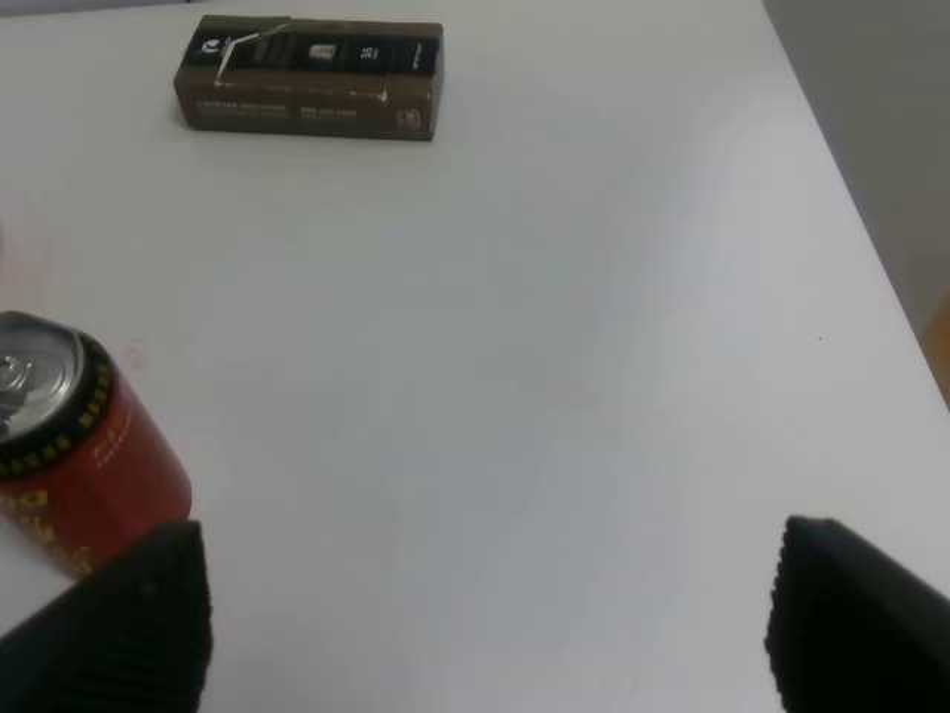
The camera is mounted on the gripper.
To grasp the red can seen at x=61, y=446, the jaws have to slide left.
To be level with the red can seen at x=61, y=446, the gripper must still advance 173 mm.
